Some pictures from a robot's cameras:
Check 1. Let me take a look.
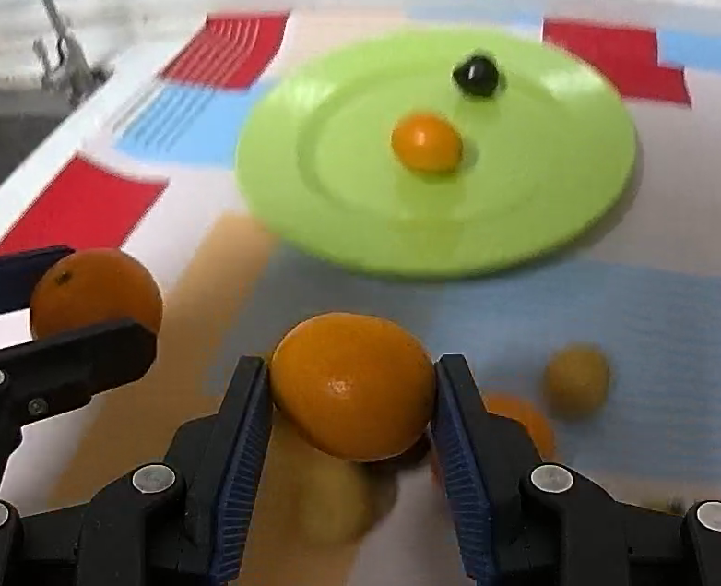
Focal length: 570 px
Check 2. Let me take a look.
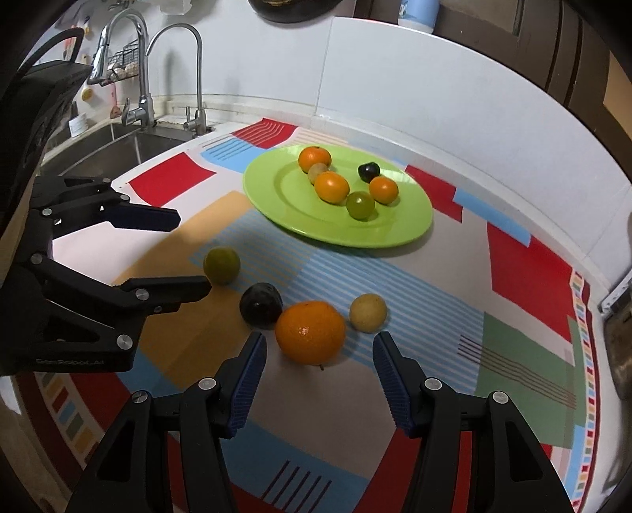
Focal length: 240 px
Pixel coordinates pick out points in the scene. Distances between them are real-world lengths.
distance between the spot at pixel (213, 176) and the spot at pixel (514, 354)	39.0 centimeters.
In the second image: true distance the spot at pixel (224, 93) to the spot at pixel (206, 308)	52.1 centimeters.
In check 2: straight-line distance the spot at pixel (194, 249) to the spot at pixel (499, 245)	36.9 centimeters.
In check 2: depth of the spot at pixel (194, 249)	18.9 centimeters.
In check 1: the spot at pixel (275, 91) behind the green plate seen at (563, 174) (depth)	7.2 centimeters.
